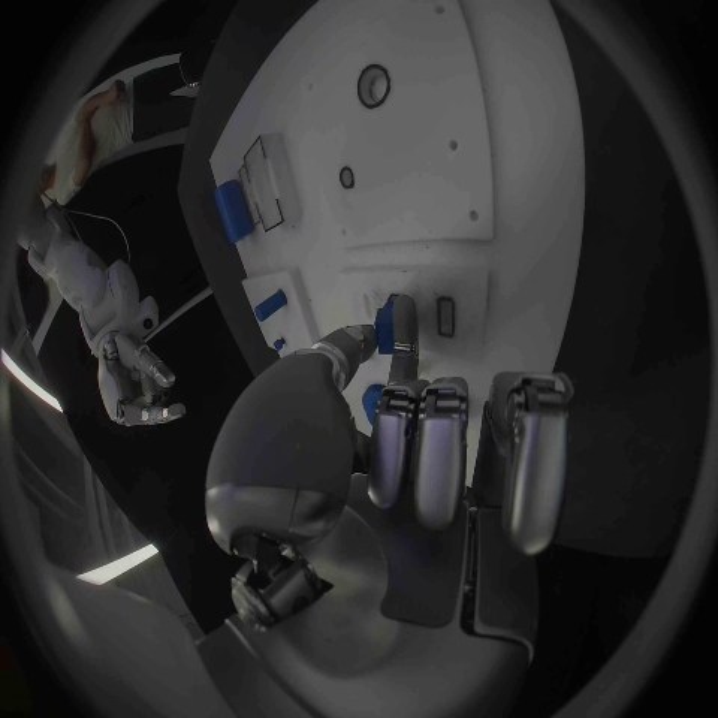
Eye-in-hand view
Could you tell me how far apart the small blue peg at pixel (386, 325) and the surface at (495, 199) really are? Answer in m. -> Estimated: 0.090 metres.
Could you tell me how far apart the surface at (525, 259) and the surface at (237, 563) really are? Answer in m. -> Estimated: 1.724 metres.
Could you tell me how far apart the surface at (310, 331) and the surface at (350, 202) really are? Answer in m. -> Estimated: 0.136 metres.
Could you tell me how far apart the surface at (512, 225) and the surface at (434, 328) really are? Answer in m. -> Estimated: 0.074 metres.
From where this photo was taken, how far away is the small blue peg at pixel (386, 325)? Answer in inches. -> 5.2 inches, roughly.
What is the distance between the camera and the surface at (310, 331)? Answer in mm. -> 234 millimetres, roughly.
